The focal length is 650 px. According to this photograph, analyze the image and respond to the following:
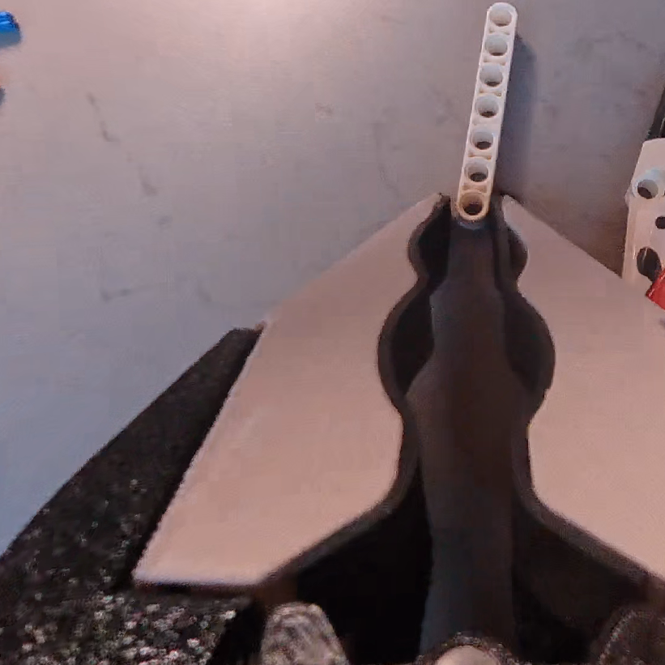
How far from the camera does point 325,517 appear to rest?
7.4 cm

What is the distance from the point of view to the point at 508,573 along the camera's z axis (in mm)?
137

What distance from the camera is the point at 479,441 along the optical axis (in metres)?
0.142

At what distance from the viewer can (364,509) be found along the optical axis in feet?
0.240

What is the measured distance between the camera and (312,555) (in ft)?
0.230

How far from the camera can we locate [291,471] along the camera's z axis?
80mm

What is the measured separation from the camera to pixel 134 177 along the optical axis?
0.559 feet

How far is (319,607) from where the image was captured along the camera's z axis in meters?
0.065

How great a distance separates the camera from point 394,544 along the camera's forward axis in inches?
2.90
